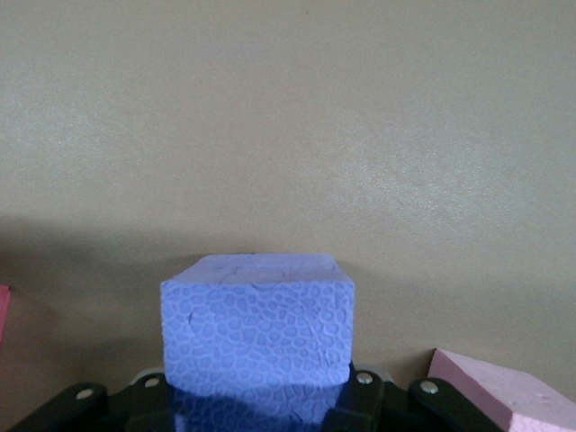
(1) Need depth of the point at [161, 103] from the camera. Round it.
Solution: Estimated at 18 centimeters.
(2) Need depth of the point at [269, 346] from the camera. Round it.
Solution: Estimated at 11 centimeters.
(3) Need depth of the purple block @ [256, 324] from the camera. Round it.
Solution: Estimated at 11 centimeters.
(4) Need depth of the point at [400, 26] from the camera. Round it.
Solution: Estimated at 19 centimeters.
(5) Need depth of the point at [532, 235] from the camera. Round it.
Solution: Estimated at 19 centimeters.
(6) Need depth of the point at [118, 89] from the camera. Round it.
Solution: Estimated at 18 centimeters.
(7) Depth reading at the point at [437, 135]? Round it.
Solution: Looks like 19 centimeters.
